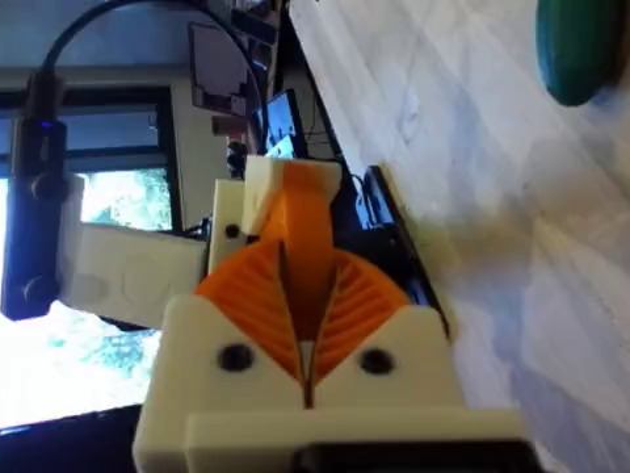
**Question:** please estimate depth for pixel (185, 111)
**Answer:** 3.26 m

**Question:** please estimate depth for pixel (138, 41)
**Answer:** 3.09 m

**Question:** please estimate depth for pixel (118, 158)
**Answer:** 3.10 m

